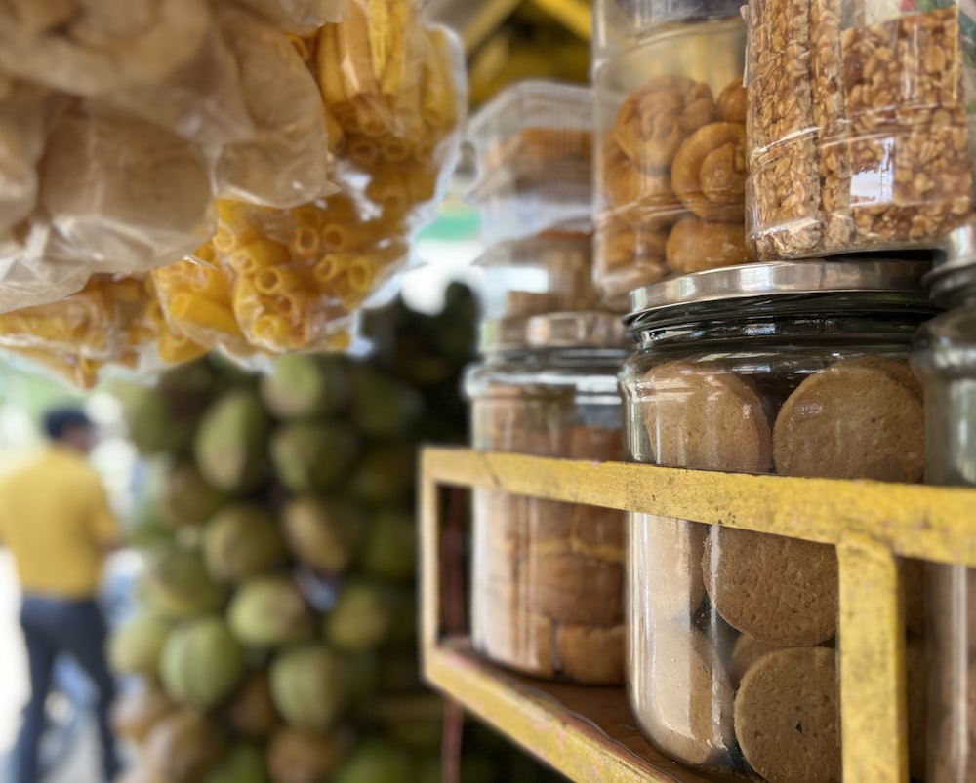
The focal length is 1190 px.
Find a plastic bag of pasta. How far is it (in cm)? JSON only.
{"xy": [408, 127], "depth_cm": 59.3}
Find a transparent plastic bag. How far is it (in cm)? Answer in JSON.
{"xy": [272, 121], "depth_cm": 48.0}
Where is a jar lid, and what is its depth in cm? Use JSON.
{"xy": [781, 283], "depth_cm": 49.7}
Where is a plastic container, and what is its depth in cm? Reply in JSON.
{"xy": [548, 538], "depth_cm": 67.6}
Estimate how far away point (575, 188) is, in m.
0.790
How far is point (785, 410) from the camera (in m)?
0.506
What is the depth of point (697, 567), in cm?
52.4
